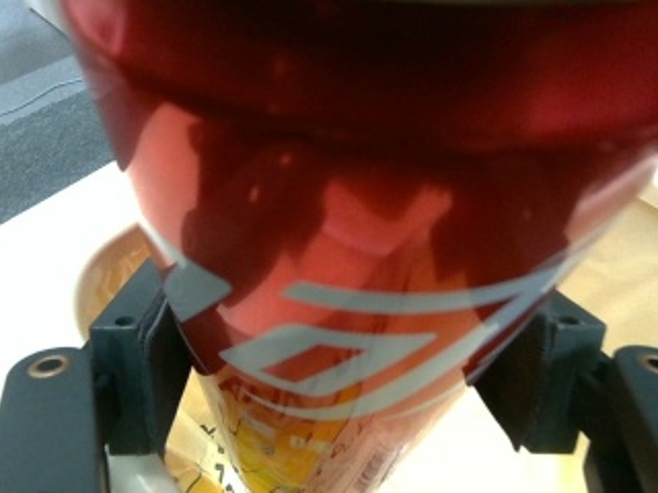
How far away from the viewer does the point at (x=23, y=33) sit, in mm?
1481 millimetres
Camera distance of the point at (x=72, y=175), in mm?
1124 millimetres
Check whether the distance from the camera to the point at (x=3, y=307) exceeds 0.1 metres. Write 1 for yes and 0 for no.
1
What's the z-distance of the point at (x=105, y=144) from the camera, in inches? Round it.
47 inches
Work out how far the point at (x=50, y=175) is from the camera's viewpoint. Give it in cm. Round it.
112 centimetres
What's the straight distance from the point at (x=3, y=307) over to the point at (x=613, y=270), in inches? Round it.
12 inches
